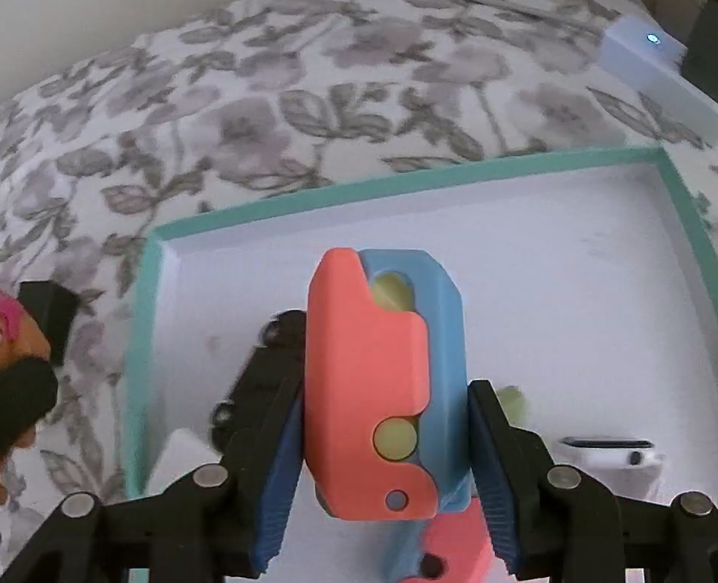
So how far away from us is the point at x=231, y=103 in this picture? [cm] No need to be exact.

29 centimeters

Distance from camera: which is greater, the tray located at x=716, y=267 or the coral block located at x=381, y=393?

The tray

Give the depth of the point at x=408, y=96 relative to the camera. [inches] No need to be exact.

10 inches

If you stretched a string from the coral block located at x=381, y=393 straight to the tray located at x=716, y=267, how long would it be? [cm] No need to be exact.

18 centimeters

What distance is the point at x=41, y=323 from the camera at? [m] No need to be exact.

0.23 meters

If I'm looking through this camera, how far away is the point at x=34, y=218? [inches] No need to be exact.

12 inches

